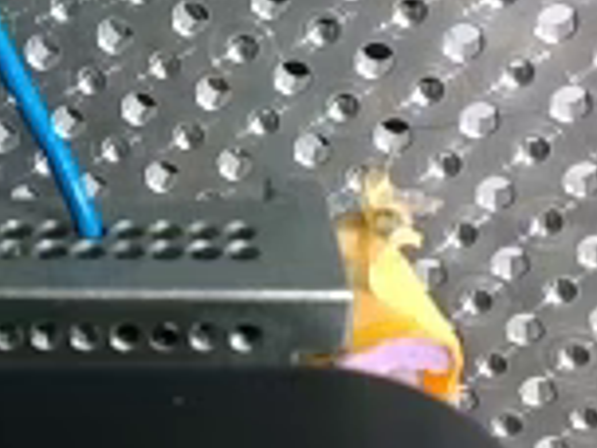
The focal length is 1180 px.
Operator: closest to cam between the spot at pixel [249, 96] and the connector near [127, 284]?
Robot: The connector near [127, 284]
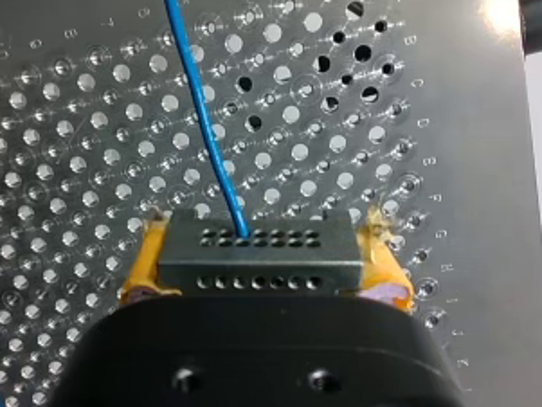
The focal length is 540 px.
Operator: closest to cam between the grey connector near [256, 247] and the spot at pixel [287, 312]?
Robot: The spot at pixel [287, 312]
